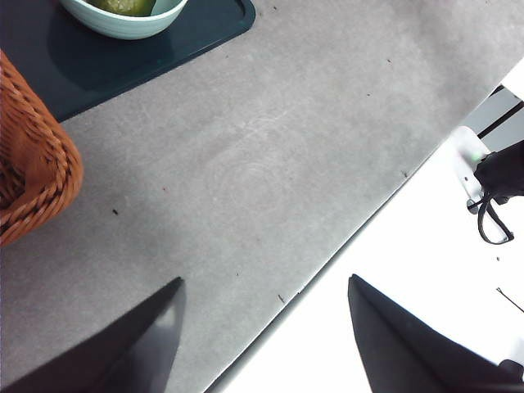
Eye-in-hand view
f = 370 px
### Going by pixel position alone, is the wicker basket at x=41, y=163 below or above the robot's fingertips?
above

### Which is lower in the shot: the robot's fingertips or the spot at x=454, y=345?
the spot at x=454, y=345

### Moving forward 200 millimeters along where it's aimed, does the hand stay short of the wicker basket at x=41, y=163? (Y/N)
N

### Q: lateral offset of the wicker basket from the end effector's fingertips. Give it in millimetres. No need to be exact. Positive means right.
-151

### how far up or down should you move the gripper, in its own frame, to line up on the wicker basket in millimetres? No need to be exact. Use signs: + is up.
5

